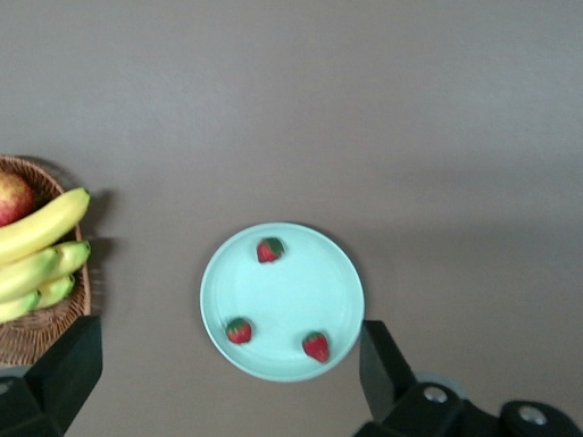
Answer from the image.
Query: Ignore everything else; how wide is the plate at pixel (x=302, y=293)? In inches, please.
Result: That'd be about 8 in.
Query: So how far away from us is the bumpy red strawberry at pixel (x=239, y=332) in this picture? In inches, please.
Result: About 22 in from the camera.
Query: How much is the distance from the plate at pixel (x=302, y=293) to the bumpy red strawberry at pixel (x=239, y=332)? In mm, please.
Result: About 92 mm.
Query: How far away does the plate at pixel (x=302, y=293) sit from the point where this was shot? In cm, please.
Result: The plate at pixel (x=302, y=293) sits about 55 cm away.
